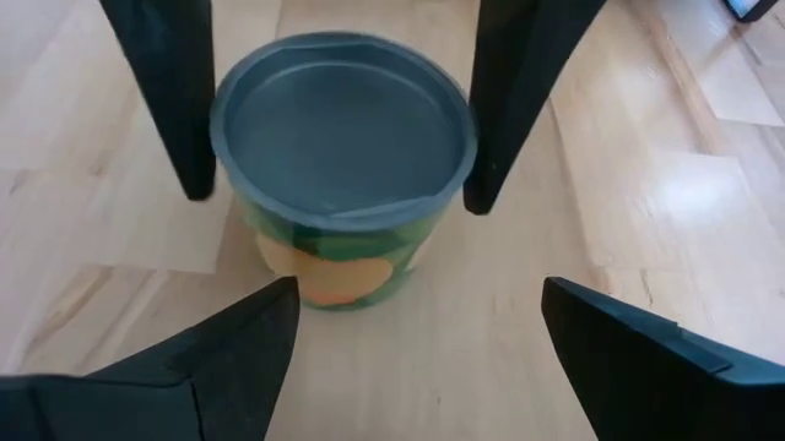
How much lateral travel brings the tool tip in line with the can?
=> 2.2 cm left
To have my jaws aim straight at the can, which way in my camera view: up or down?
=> Up
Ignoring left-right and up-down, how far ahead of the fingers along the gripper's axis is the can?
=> 0.6 cm
